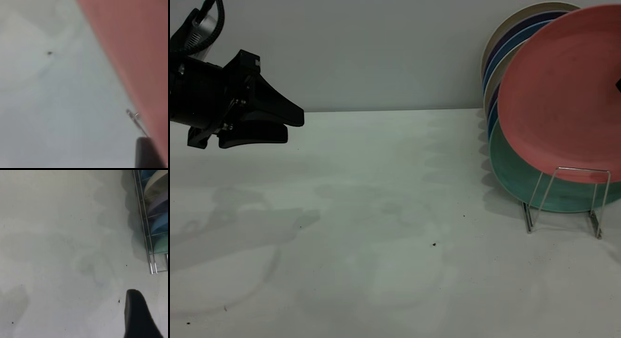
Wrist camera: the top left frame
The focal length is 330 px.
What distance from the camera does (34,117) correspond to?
369 mm

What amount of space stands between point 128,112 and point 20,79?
13.4 cm

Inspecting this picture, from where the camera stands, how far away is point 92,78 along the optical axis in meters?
0.360

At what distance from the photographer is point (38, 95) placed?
1.228 ft

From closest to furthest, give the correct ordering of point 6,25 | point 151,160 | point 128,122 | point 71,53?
point 151,160
point 128,122
point 71,53
point 6,25

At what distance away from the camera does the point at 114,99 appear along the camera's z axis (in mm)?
347

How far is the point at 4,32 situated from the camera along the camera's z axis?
409 mm

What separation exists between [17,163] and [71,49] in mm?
141

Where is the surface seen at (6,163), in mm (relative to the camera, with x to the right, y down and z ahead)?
(-85, 88, 365)

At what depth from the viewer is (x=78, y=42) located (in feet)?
1.233

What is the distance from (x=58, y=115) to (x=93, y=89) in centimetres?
4.8

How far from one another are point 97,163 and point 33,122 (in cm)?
8.7

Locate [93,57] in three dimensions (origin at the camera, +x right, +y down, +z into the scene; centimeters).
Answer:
(1.1, -2.9, 36.6)

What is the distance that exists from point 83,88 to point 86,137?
5.3cm

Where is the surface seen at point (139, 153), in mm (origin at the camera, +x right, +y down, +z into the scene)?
(19, 23, 111)

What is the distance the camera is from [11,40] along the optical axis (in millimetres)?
403

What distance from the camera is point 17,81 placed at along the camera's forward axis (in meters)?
0.387

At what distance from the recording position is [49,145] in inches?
14.00

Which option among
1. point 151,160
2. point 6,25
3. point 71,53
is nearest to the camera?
point 151,160

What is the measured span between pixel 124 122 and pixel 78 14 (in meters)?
0.138

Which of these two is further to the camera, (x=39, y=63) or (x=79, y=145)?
(x=39, y=63)

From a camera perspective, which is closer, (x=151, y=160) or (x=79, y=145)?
(x=151, y=160)

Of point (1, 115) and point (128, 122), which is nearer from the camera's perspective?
point (128, 122)
